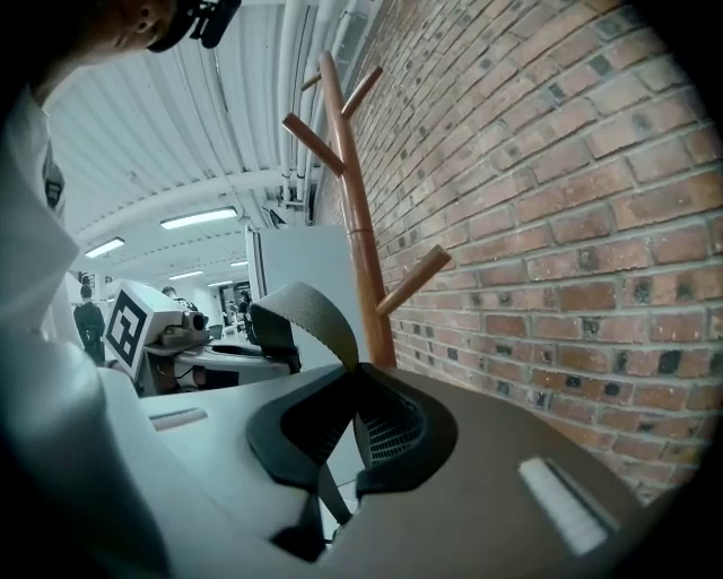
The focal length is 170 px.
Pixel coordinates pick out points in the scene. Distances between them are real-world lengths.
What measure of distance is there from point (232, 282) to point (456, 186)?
5299mm

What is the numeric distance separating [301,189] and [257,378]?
224.0 centimetres

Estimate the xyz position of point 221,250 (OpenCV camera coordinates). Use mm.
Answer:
(-3538, -864, 3513)

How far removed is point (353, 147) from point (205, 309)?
564.4cm

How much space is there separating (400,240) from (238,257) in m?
4.89

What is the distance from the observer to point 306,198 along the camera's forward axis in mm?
2075

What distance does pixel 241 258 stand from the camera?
4056 millimetres

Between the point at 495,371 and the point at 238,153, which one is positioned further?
the point at 238,153

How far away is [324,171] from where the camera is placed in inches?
62.99

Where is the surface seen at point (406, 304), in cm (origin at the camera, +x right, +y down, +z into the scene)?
(18.1, 8.4, 70.0)

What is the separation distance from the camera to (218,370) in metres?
0.10

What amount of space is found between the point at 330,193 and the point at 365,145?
0.86 meters

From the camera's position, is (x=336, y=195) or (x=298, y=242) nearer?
(x=298, y=242)

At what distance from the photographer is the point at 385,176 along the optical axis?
2.132 feet

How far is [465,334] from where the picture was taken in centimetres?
43.3

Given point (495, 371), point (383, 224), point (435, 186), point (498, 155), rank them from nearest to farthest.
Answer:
point (498, 155) → point (495, 371) → point (435, 186) → point (383, 224)

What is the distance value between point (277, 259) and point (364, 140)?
751 millimetres

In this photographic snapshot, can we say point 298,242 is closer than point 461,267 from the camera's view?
No

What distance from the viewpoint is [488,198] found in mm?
305

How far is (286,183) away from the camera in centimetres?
168.3

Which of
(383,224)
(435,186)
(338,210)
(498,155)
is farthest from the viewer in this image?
(338,210)

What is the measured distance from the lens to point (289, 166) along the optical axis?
56.94 inches

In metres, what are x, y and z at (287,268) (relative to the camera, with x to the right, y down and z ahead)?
(-0.320, -0.069, 0.685)
